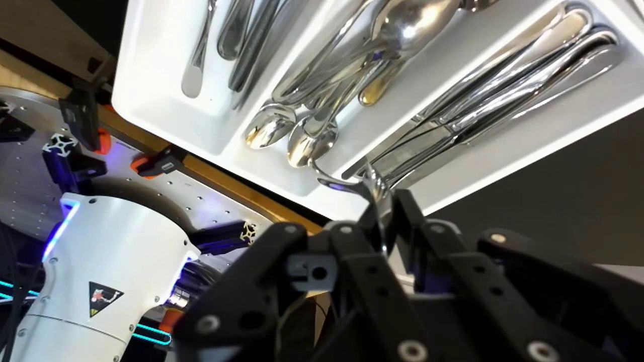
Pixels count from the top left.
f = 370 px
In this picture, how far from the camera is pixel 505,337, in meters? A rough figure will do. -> Approximately 0.07 m
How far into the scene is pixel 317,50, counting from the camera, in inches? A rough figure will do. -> Approximately 10 in
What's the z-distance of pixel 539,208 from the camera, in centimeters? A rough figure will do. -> Approximately 39 cm
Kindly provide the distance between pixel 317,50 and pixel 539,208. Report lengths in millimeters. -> Approximately 290 mm
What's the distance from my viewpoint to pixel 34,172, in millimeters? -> Approximately 486 mm
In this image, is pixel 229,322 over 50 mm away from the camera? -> Yes
